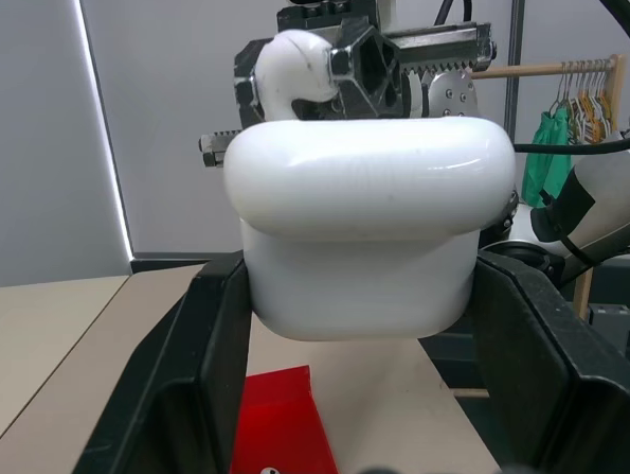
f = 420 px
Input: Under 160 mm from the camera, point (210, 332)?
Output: yep
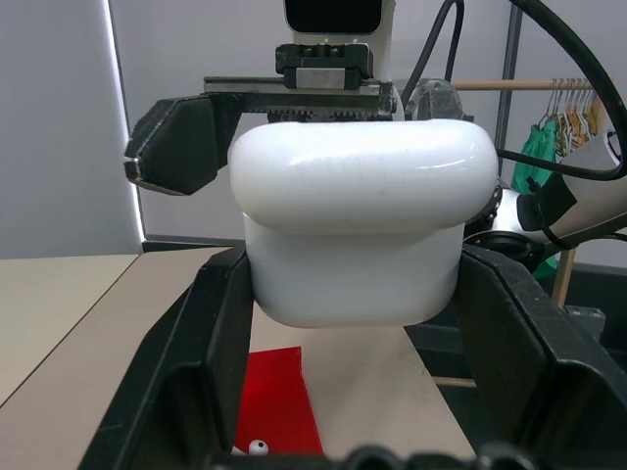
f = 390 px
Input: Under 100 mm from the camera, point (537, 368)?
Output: yep
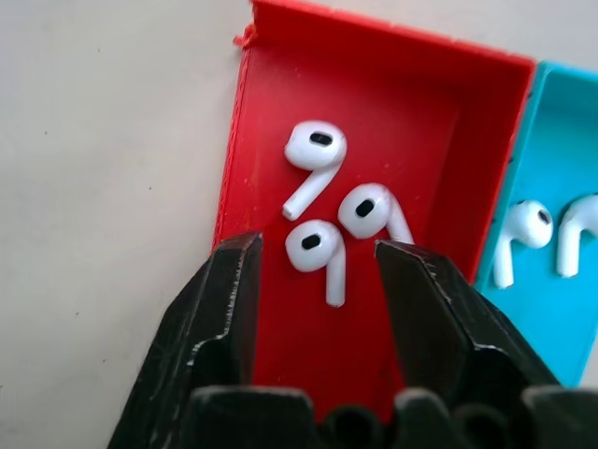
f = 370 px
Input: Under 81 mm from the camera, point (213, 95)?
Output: nope
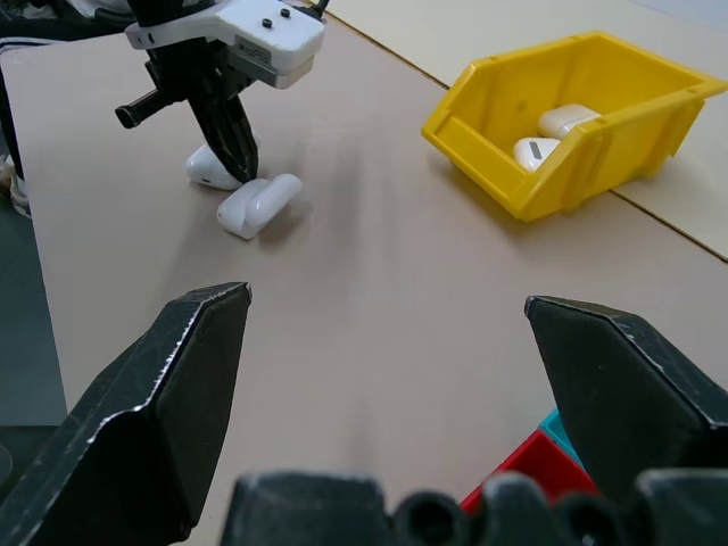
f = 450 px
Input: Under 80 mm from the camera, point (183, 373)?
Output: yep
